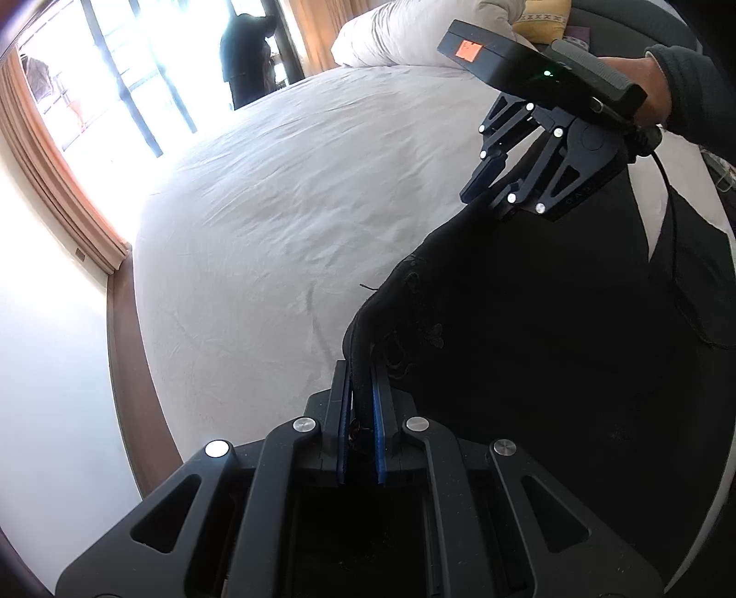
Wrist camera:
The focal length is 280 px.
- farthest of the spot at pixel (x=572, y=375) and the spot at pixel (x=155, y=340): the spot at pixel (x=155, y=340)
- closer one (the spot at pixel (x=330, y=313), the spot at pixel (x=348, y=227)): the spot at pixel (x=330, y=313)
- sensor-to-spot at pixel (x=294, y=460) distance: 6.2 centimeters
